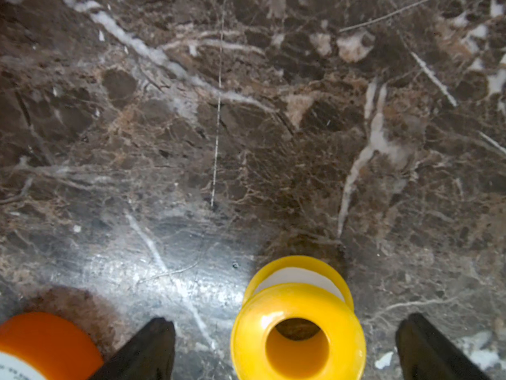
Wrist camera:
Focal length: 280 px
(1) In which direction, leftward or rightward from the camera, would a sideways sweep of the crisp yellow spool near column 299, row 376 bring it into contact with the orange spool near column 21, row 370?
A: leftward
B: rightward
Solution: A: leftward
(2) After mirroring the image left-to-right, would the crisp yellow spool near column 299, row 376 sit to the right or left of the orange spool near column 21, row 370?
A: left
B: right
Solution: A: left
